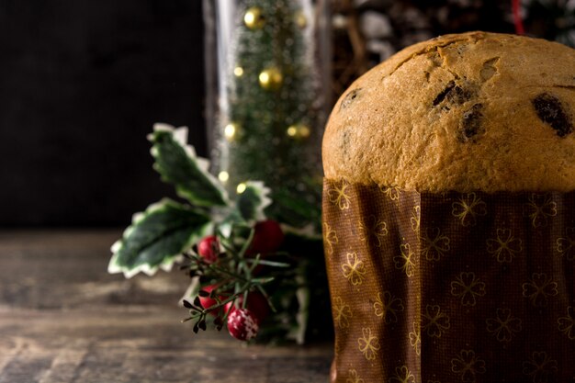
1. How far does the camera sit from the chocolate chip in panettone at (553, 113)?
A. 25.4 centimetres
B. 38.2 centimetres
B.
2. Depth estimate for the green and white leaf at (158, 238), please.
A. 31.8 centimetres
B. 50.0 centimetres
B.
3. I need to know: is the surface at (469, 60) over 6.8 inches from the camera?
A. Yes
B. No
A.
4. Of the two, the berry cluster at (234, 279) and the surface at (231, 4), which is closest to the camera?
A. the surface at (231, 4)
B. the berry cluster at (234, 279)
B.
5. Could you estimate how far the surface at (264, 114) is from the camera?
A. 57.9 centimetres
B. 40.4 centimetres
A.
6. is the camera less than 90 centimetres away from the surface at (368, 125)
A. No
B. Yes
B.
